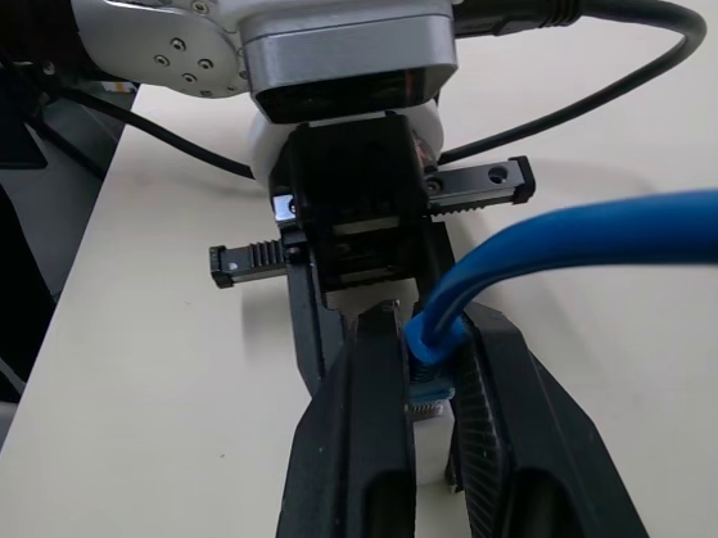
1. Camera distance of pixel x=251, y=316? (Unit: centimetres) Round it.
That's 18 cm.
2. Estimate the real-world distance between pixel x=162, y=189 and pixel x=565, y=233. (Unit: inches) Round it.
I'd say 9 in.
